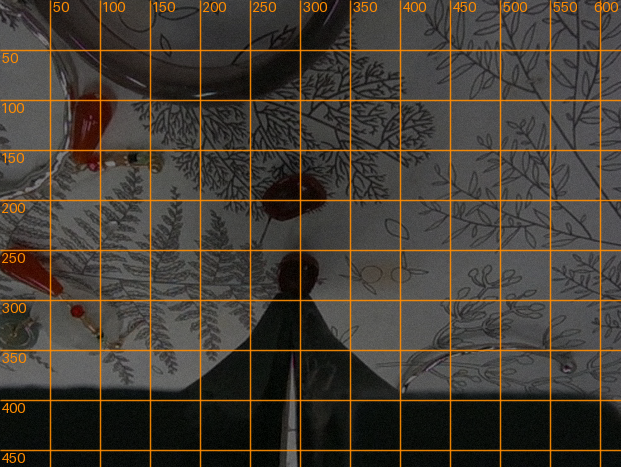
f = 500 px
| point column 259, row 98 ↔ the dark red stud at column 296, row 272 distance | 52mm |
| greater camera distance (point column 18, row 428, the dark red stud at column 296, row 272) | the dark red stud at column 296, row 272 |
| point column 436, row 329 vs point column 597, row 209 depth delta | 26mm |
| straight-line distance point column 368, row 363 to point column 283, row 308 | 60mm |
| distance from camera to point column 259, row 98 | 125mm |
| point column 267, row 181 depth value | 137mm |
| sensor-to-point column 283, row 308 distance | 129mm |
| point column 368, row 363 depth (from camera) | 175mm |
